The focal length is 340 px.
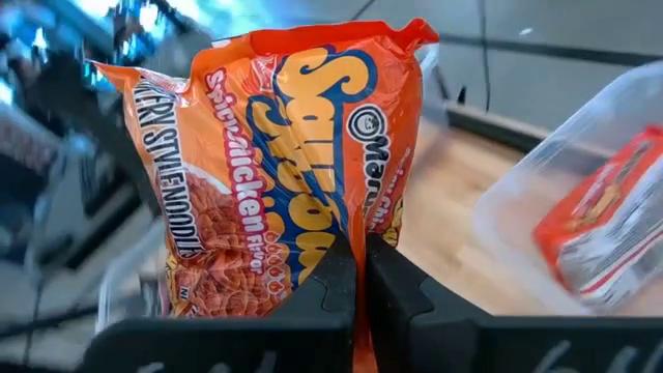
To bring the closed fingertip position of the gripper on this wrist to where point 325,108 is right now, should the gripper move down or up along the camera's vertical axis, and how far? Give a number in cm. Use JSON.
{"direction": "up", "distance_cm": 4.3}

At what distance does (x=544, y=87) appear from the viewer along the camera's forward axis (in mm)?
1481

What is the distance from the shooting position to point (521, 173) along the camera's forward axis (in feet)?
1.338

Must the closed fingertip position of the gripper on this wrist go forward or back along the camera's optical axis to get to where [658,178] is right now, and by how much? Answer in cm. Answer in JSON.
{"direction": "forward", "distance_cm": 14.2}

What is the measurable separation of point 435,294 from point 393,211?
45 mm

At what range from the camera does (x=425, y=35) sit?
0.366 ft

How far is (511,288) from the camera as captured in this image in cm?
34.4

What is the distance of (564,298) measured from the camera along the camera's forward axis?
313 mm

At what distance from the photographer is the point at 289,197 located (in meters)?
0.112

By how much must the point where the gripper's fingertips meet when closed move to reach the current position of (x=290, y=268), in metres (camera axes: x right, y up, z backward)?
(-0.023, -0.009, -0.005)

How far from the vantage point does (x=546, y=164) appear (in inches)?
15.58

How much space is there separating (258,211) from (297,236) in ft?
0.051

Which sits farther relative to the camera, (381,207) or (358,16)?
(358,16)

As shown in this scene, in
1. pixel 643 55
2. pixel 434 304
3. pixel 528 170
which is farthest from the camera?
pixel 643 55

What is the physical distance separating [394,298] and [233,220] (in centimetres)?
6.7

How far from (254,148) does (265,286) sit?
4.7 centimetres

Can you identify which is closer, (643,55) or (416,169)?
(416,169)

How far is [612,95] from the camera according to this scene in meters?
0.279

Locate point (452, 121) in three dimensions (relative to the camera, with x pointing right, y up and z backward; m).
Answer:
(0.185, 0.100, -0.504)

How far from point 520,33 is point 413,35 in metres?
2.048

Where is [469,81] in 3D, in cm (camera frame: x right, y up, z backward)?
(73.0, 55.3, -173.5)

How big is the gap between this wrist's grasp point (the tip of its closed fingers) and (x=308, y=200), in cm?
2.3

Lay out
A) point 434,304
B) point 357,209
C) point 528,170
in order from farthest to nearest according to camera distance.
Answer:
point 528,170
point 357,209
point 434,304

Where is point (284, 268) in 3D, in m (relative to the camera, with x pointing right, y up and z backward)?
(-0.015, -0.027, -0.115)

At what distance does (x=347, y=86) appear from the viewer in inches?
4.08

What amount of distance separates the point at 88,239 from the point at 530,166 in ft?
3.225

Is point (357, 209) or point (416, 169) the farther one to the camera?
point (416, 169)
